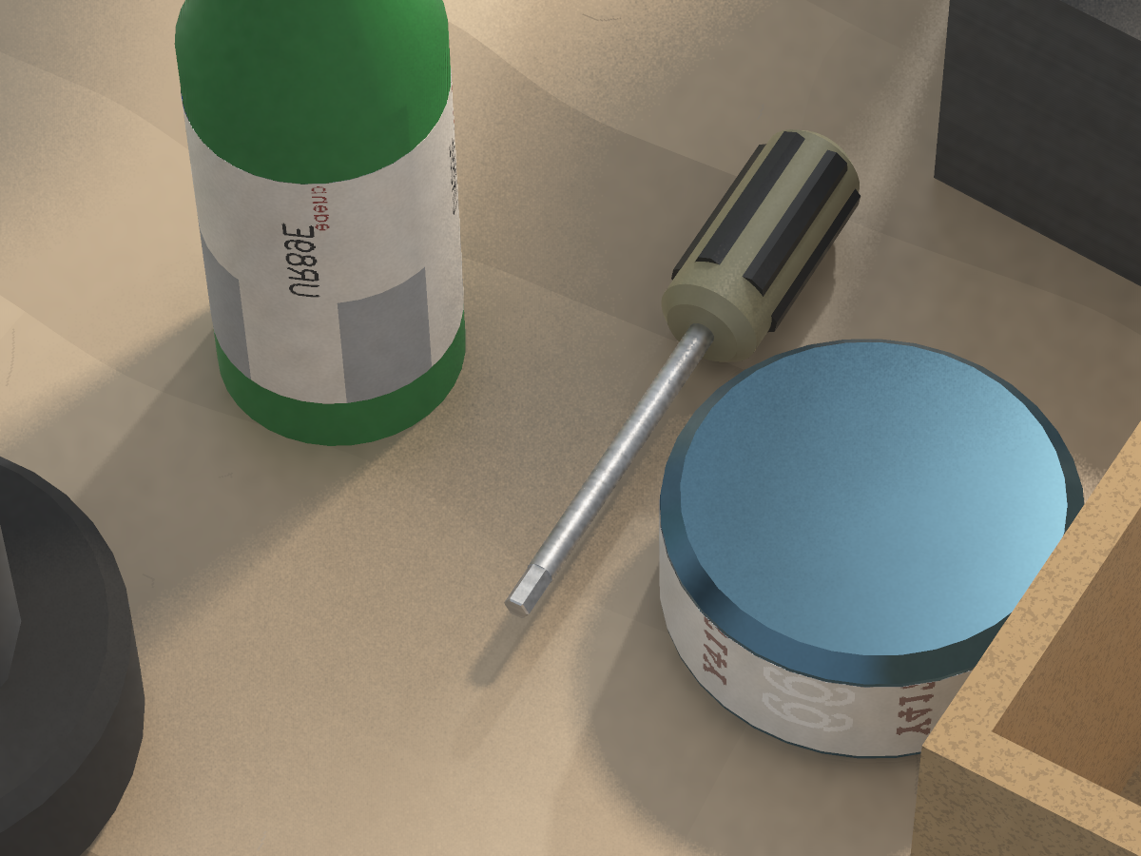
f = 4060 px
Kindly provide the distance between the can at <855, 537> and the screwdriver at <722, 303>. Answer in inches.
2.9 in
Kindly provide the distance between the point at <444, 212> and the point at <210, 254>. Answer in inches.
1.9 in
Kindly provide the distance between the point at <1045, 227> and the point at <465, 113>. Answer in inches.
5.2 in
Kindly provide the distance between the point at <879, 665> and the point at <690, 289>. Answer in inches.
4.3 in
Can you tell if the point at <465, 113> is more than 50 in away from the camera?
no
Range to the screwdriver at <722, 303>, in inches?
33.6 in
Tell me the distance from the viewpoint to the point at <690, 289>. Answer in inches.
33.7 in
